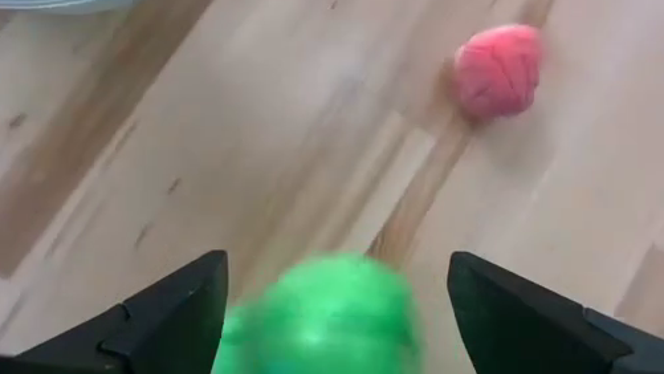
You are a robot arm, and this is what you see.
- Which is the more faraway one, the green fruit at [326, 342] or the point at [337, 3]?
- The point at [337, 3].
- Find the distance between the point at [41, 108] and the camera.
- Around 12.5 centimetres.
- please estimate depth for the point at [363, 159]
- Around 14.7 centimetres.
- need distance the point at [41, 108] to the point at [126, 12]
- Around 3.9 centimetres.
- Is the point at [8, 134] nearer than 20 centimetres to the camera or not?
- Yes.
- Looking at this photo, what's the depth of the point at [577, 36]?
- Around 17.0 centimetres.
